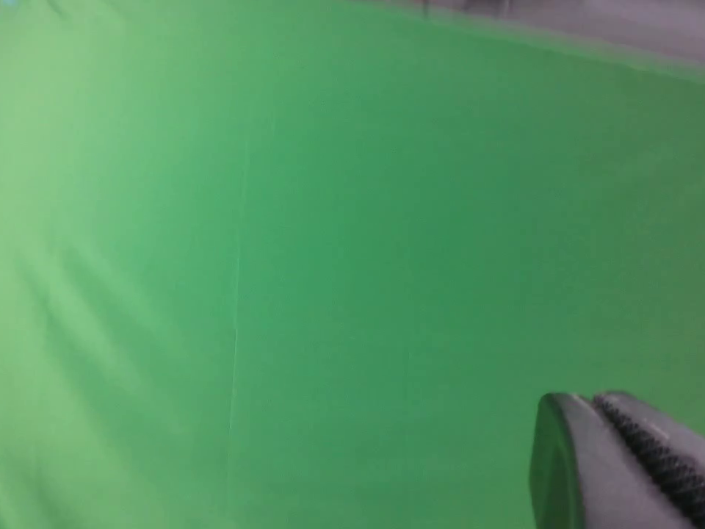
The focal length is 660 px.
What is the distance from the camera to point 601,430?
101mm

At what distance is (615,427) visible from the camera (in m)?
0.102

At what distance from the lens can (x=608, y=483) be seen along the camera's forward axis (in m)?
0.089

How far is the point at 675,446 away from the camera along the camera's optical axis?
9.7cm

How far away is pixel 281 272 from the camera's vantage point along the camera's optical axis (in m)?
0.472

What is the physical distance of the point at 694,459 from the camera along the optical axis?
0.308ft

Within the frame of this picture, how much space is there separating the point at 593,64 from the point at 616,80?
23mm

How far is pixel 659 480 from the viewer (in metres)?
0.091

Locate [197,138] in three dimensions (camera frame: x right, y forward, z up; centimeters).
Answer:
(-11.8, 50.2, 9.6)

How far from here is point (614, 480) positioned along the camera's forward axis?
0.090 m

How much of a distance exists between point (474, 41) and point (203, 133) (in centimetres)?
23.1

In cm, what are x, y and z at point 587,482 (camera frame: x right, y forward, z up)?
(3.2, 9.0, -2.9)

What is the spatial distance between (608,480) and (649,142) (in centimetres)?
53.1

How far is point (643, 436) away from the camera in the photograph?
100mm

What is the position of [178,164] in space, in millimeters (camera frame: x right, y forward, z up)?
(-131, 498, 76)
